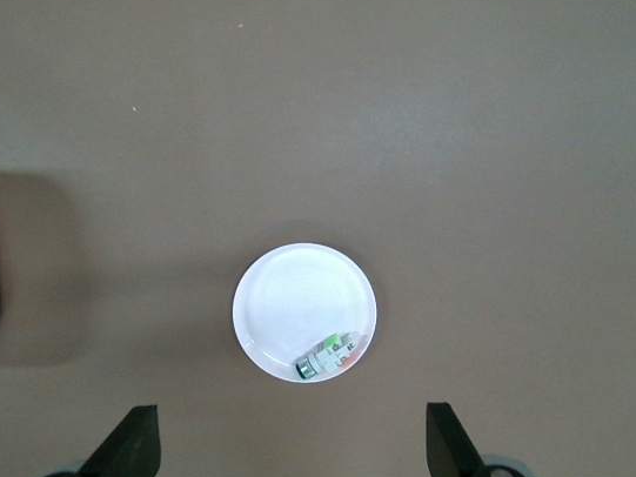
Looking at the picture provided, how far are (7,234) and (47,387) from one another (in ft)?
0.697

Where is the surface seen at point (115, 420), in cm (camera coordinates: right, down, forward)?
(-27.8, 25.0, 61.8)

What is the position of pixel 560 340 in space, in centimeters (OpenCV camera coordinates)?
(32.3, 13.6, 59.8)

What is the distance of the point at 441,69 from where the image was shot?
0.562 meters

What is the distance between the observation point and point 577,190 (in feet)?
1.889

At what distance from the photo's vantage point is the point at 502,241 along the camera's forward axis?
1.917ft

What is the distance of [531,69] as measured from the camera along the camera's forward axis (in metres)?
0.560

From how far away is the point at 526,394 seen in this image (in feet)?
1.991

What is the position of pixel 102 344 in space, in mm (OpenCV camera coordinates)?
(-289, 143, 607)

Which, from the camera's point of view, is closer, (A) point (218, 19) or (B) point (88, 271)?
(A) point (218, 19)

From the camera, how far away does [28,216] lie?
589 millimetres

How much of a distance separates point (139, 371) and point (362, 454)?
325 millimetres

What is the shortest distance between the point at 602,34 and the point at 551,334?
38.2 centimetres

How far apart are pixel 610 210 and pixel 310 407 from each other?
0.470 m

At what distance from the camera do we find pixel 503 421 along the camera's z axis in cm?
61.2

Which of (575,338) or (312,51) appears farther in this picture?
(575,338)

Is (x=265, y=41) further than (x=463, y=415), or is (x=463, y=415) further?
(x=463, y=415)

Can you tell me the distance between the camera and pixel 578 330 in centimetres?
59.6

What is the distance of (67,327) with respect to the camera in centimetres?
60.5

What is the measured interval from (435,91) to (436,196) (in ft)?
0.429

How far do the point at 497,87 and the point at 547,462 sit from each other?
511 millimetres
